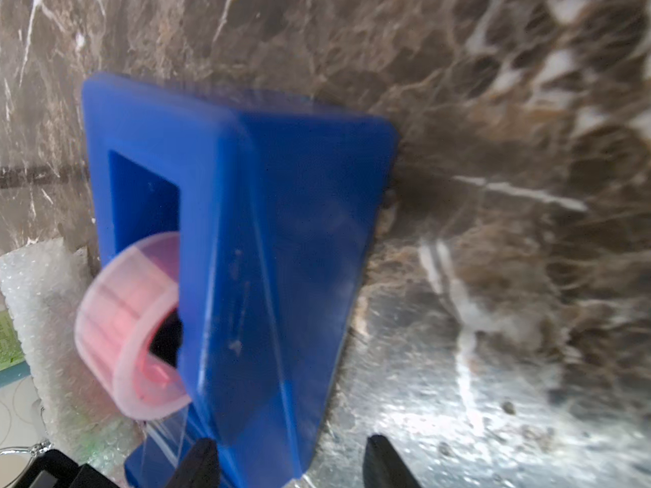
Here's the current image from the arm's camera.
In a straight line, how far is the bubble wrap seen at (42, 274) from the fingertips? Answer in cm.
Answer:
Estimated at 26.3 centimeters.
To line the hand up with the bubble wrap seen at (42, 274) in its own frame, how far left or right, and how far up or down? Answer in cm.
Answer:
Move the gripper 19.7 centimeters left and 3.9 centimeters down.
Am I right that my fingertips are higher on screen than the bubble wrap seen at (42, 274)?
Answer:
No.
